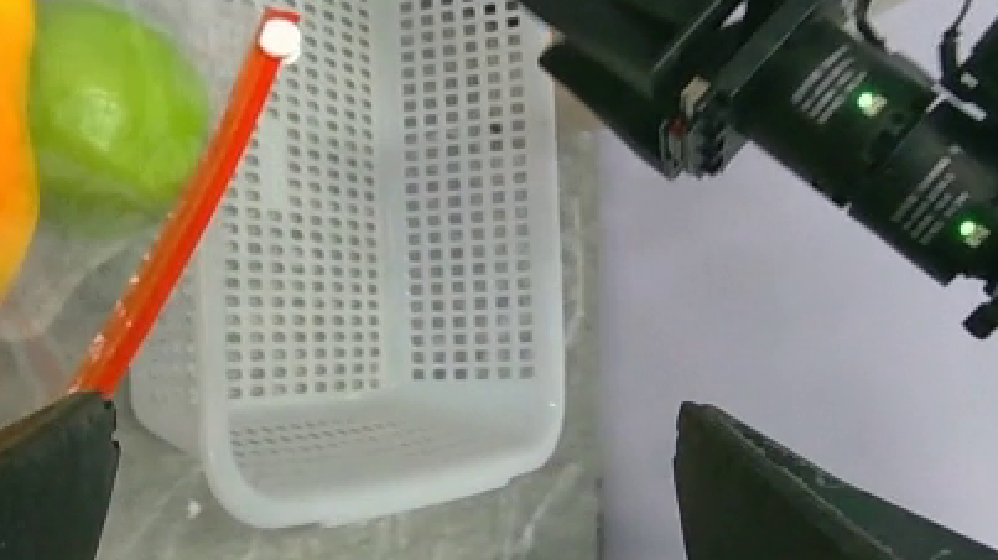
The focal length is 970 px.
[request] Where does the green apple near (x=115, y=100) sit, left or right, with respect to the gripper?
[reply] left
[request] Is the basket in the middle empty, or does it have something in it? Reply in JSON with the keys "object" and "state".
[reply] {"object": "basket", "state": "empty"}
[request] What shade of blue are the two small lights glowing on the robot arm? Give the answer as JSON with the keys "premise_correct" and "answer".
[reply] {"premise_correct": false, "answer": "The two small lights on the arm are green, not blue."}
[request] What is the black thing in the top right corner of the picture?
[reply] A robot arm with a gripper
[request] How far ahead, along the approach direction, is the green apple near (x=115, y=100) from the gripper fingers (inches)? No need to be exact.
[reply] 6 inches
